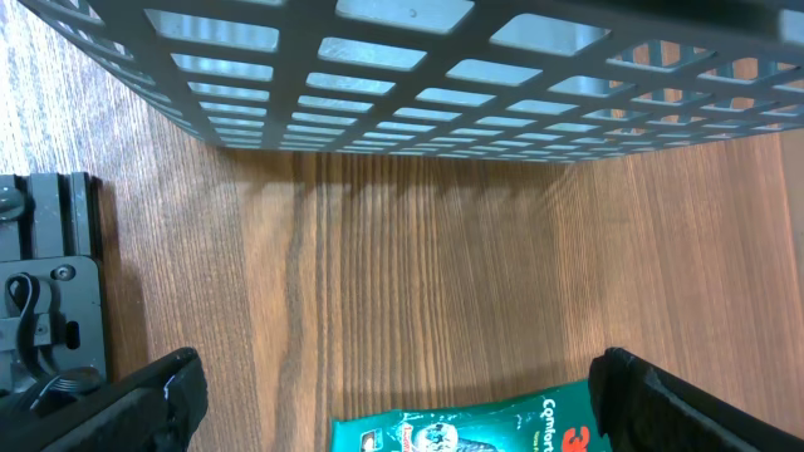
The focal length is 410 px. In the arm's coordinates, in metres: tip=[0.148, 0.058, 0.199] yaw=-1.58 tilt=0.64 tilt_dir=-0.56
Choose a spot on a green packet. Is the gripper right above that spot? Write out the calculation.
Green packet: pixel (543, 421)
Going straight down, the gripper lands at: (293, 294)
Error right in the image ≈ 0.206 m
Error up in the image ≈ -0.110 m
Image right, in the arm's axes = (cos(yaw), sin(yaw)) = (cos(-1.58), sin(-1.58)) = (-0.009, -1.000)
Image up, in the arm's axes = (-sin(yaw), cos(yaw)) = (1.000, -0.009)
Move = error right × image right + error up × image up = 0.206 × (-0.009, -1.000) + (-0.110) × (1.000, -0.009) = (-0.112, -0.205) m
Goal = tip + move = (0.148, 0.058) + (-0.112, -0.205) = (0.036, -0.147) m
Length of the move = √((-0.112)² + (-0.205)²) = 0.234 m
Lined up (within 0.02 m)? 0.234 ≥ 0.02, so no
